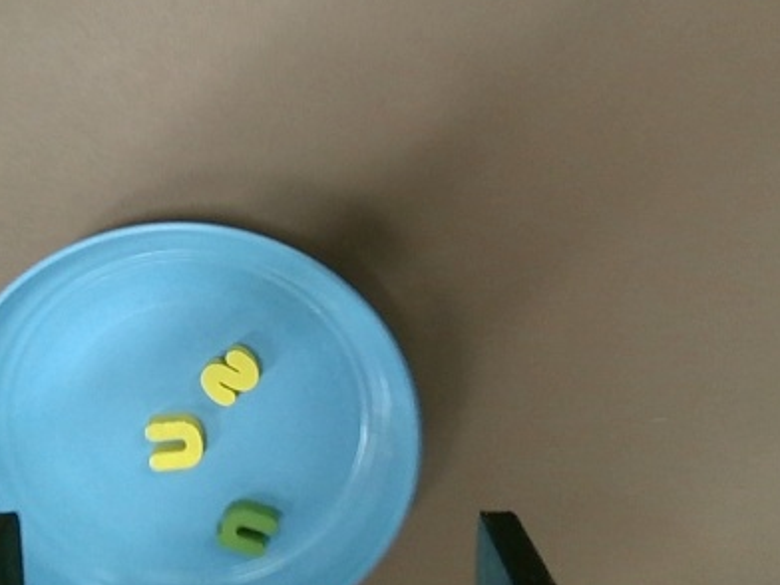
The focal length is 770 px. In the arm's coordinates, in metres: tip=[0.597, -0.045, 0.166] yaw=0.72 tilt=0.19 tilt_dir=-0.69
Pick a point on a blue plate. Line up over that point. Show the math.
Blue plate: pixel (98, 343)
Where the gripper would land: (262, 282)
Gap right in the picture: about -0.070 m
Gap up in the picture: about -0.025 m
Picture right, in the arm's axes = (cos(yaw), sin(yaw)) = (cos(0.72), sin(0.72)) = (0.752, 0.659)
Picture up, in the arm's axes = (-sin(yaw), cos(yaw)) = (-0.659, 0.752)
Move = gap right * picture right + gap up * picture up = -0.070 * (0.752, 0.659) + (-0.025) * (-0.659, 0.752) = (-0.036, -0.065) m
New position = tip + move = (0.597, -0.045) + (-0.036, -0.065) = (0.561, -0.110) m
Distance to move = sqrt((-0.036)^2 + (-0.065)^2) = 0.074 m
Lined up before the move (within 0.02 m)? 0.074 >= 0.02, so no
